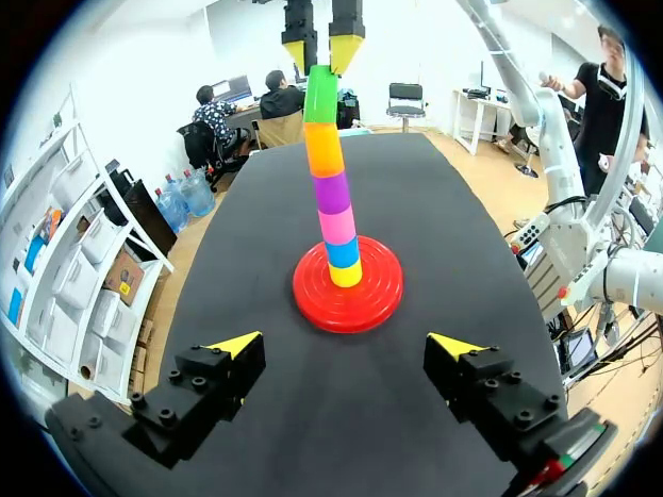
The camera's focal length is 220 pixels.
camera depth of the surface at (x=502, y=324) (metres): 0.255
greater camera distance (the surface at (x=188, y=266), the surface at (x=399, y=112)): surface at (x=399, y=112)
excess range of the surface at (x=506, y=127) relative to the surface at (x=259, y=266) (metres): 1.725
